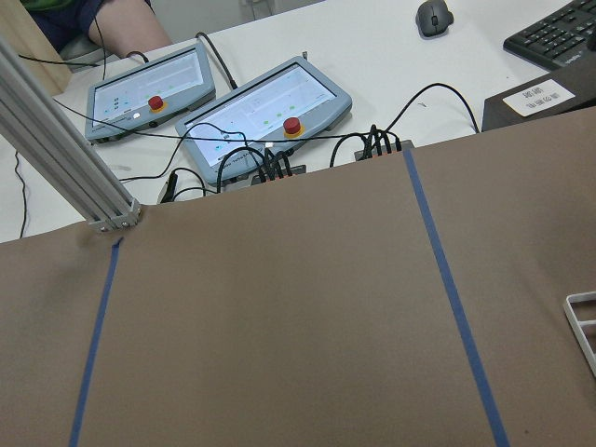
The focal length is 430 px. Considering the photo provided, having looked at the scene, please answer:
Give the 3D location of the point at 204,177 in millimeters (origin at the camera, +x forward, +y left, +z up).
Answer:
(736, 162, 76)

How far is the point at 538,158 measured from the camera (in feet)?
1.632

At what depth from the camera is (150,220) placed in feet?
1.930

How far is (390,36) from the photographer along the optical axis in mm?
909

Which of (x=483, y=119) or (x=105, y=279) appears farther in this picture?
(x=483, y=119)

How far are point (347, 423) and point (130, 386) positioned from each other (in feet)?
0.754

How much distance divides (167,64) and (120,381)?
78.4 cm

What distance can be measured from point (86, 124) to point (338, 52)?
1.875 feet

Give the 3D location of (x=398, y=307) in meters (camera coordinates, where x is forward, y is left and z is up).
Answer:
(0.429, -0.099, -0.086)

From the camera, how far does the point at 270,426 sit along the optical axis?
0.390 meters

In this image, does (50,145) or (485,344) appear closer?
(485,344)

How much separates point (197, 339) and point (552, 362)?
1.113 ft

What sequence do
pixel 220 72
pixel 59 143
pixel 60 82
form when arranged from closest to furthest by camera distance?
pixel 59 143, pixel 220 72, pixel 60 82

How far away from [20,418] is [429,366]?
42.9 cm

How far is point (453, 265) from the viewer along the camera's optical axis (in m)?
0.443

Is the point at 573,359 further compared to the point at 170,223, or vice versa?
the point at 170,223

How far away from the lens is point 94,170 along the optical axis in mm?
509

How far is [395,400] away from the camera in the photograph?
0.378m

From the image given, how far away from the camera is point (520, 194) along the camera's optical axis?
1.560 feet

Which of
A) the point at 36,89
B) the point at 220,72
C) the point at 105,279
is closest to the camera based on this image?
the point at 36,89

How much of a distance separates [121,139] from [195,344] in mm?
612

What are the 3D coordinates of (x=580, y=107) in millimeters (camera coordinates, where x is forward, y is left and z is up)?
(586, -385, 157)

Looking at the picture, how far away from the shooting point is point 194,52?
39.83 inches
